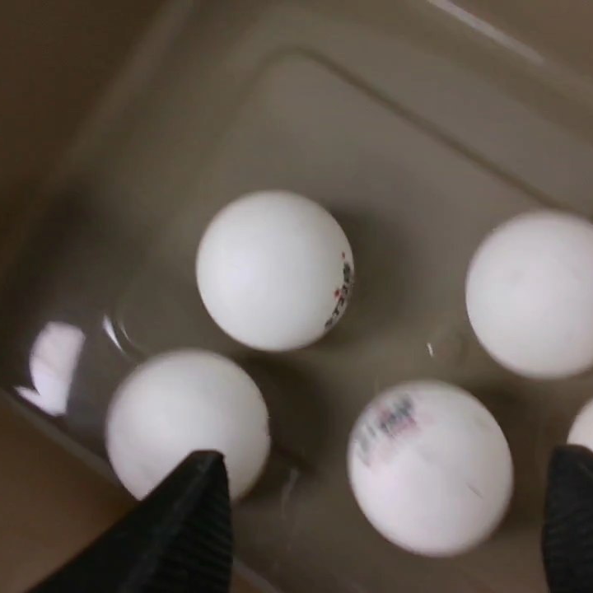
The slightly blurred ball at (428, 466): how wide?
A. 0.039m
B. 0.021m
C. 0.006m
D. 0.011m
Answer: A.
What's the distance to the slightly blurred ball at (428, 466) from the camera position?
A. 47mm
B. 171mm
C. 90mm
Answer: B.
